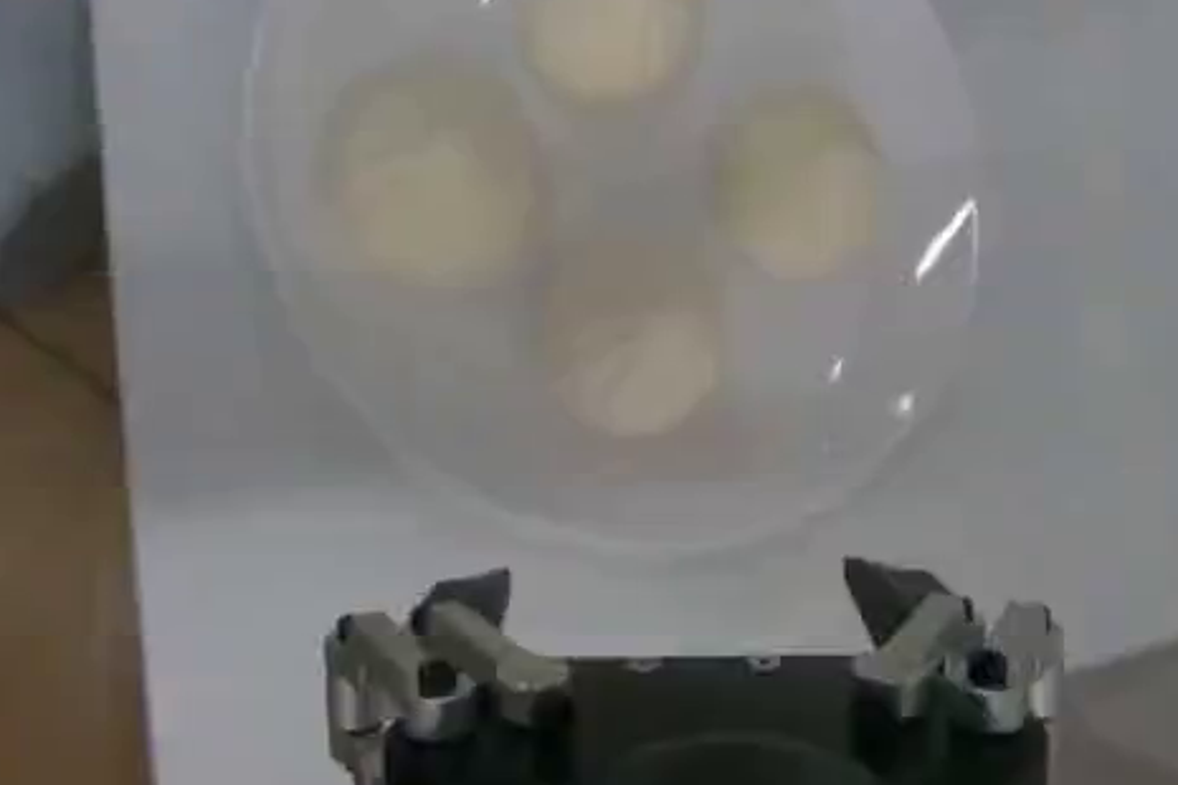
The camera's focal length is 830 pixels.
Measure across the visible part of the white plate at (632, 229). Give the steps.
Actual size ≈ 30.5 cm
Endpoints: (259, 229), (976, 229)
Size in pixels = 976 - 259 = 717 px
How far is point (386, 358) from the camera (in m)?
0.304
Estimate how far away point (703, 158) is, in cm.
35.8
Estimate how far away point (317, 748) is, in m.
0.295
